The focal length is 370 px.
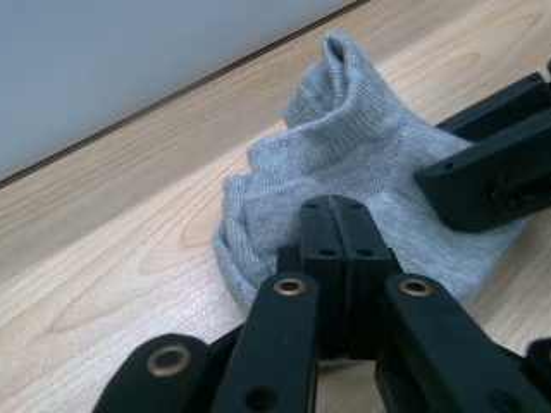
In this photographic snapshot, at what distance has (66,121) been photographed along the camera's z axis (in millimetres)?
147

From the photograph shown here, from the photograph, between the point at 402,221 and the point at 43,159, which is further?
the point at 43,159

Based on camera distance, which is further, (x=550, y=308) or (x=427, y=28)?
(x=427, y=28)

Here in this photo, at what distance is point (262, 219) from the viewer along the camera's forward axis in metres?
0.092

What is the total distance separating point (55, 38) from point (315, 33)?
116 millimetres

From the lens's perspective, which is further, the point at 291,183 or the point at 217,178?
the point at 217,178

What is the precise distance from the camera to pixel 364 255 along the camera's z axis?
72 millimetres

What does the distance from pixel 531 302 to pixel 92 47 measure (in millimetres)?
164

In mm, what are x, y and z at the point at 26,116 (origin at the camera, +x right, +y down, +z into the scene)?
(-89, -33, 137)

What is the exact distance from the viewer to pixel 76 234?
0.134 metres

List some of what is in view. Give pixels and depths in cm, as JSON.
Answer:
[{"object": "grey sock", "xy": [343, 162], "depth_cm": 9.4}]

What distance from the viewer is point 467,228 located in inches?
3.59

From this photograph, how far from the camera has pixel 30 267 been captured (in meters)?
0.128

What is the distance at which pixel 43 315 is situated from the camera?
0.386 feet

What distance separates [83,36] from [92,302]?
0.294ft

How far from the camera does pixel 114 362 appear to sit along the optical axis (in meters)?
0.107

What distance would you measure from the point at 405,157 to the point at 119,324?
95mm

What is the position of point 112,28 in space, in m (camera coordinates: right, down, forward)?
(-0.057, -0.063, 0.134)
